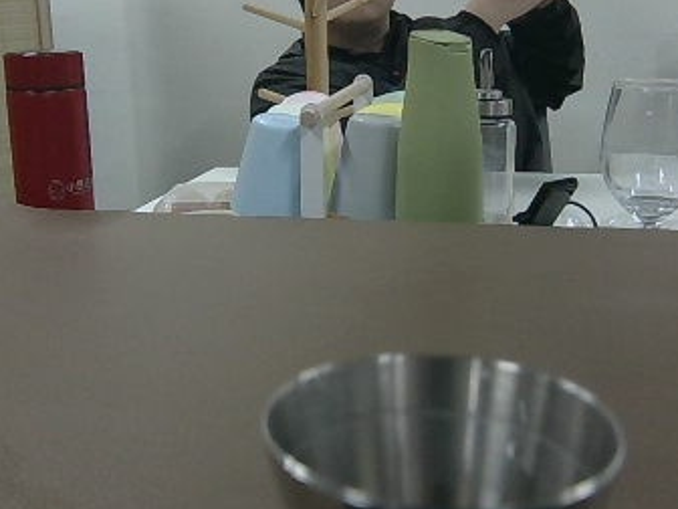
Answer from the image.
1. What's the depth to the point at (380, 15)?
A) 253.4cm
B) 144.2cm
B
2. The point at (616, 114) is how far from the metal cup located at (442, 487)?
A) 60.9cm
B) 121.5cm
A
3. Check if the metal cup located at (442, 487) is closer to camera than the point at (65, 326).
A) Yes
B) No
A
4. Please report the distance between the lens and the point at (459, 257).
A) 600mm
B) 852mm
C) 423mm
A
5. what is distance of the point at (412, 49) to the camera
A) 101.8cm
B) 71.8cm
B
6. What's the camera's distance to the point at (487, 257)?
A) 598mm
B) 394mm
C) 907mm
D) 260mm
A
